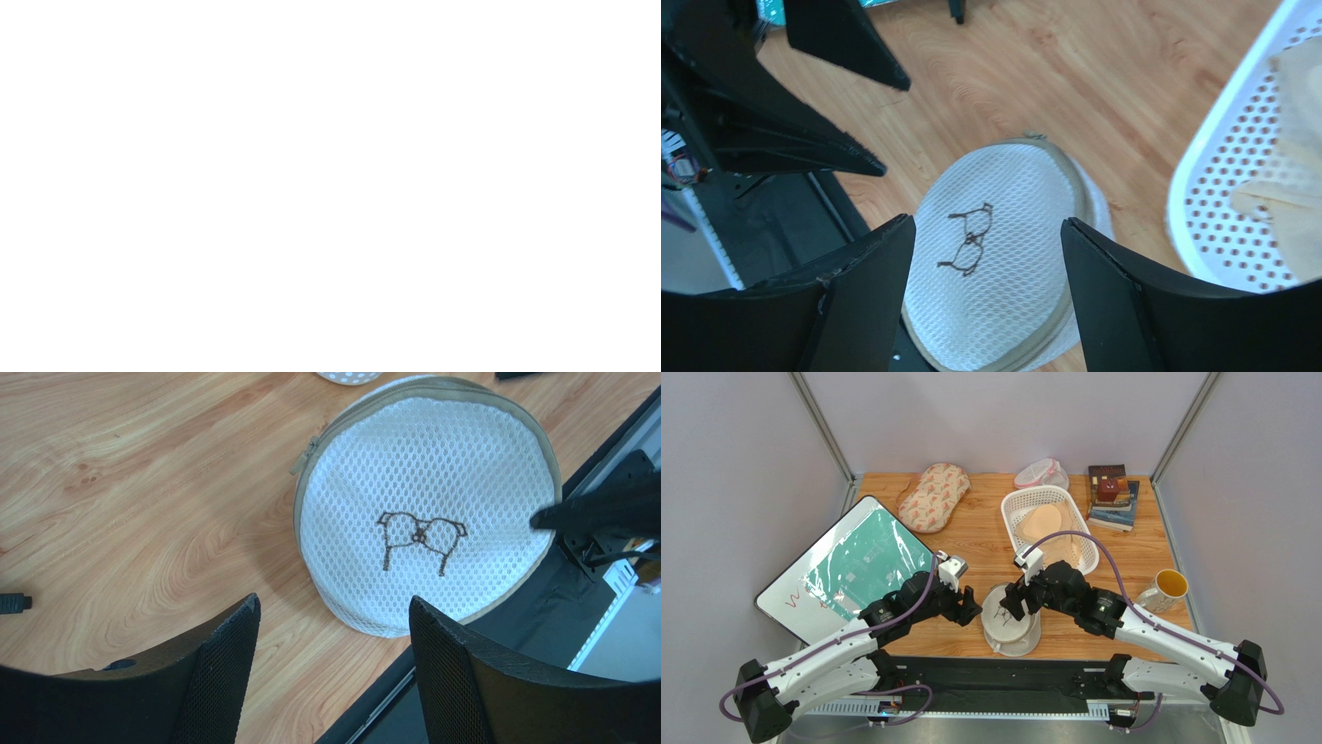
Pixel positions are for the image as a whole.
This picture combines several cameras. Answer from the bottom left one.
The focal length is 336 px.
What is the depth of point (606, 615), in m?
0.38
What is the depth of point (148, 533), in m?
0.26
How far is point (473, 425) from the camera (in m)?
0.19
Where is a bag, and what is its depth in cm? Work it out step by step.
Location: (423, 503)
Opposite edges: (304, 558), (551, 447)
Size in the image = √((551 - 304)² + (558 - 447)²) = 271 px
Real size ≈ 15.9 cm
Depth = focal length × real size / size in the image = 336 × 15.9 / 271 = 19.7 cm
